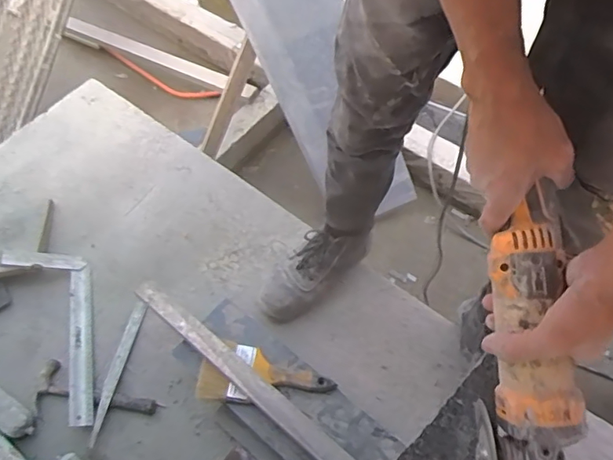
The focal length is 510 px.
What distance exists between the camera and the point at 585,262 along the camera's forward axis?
42.7 centimetres

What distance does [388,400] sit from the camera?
962 mm

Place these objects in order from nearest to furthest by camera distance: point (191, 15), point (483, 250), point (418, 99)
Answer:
point (418, 99) < point (483, 250) < point (191, 15)

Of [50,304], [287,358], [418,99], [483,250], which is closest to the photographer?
[418,99]

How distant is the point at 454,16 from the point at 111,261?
94.0cm

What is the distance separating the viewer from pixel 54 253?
1098 millimetres

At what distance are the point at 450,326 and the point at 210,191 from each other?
625 millimetres

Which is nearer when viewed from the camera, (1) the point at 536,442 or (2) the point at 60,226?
(1) the point at 536,442

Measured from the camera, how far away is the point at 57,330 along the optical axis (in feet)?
3.416

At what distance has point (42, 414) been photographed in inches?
37.30

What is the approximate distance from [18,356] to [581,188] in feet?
3.373

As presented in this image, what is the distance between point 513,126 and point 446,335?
0.684m

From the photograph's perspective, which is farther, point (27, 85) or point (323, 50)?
point (27, 85)

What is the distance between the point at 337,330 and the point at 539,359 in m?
0.618

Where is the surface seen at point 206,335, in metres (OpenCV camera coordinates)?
(-0.179, 0.188, 0.900)

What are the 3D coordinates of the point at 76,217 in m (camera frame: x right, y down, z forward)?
(-0.534, -0.030, 1.174)

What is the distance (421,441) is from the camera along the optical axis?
51.4cm

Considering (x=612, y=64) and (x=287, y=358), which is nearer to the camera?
(x=612, y=64)

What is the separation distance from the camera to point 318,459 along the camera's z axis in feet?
2.615

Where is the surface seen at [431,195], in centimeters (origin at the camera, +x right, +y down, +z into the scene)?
(51.6, -14.1, 209.0)

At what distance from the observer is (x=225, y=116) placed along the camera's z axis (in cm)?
181.3

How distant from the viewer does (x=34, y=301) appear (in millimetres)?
1085

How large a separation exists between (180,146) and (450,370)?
2.729ft
